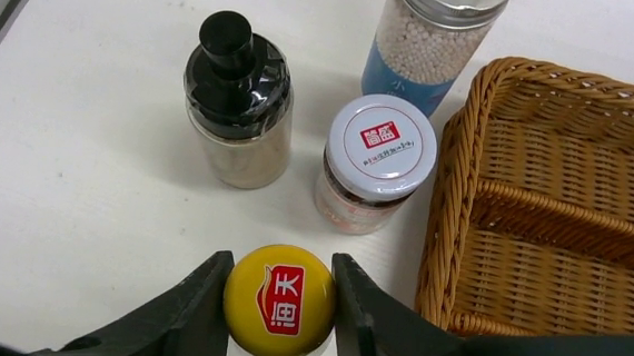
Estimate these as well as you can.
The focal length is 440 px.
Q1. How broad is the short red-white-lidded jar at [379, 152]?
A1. 5.8 centimetres

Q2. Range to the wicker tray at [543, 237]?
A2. 30.9 centimetres

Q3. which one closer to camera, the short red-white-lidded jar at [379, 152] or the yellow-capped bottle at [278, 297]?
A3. the yellow-capped bottle

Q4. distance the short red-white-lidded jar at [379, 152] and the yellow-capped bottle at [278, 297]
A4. 14.2 centimetres

